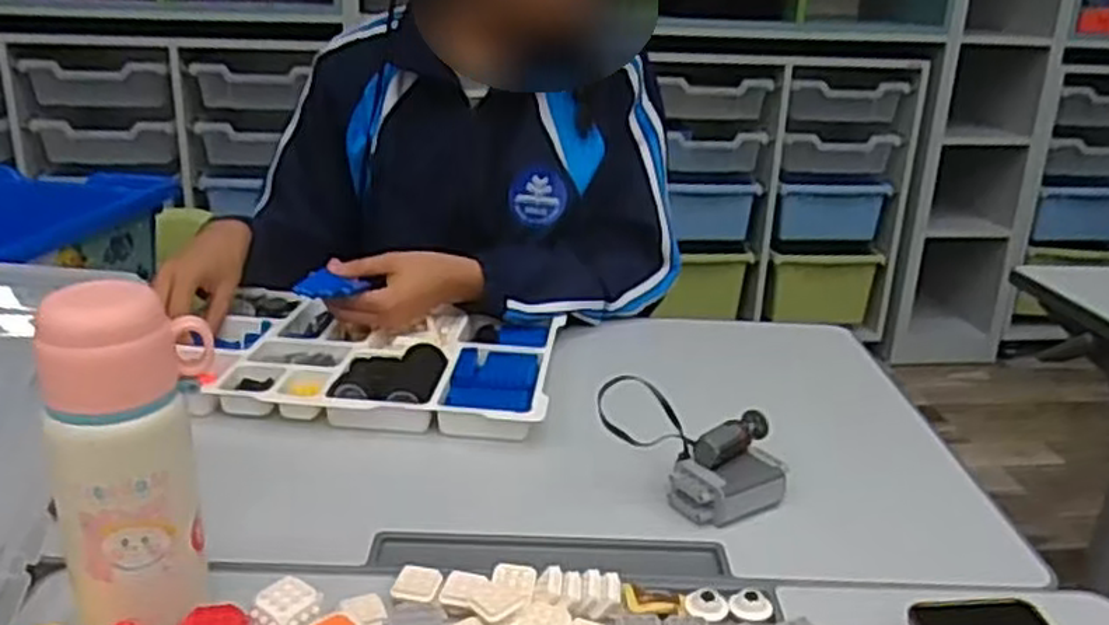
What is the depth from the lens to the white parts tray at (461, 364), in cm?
88.1
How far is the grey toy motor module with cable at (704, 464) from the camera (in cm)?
70.8
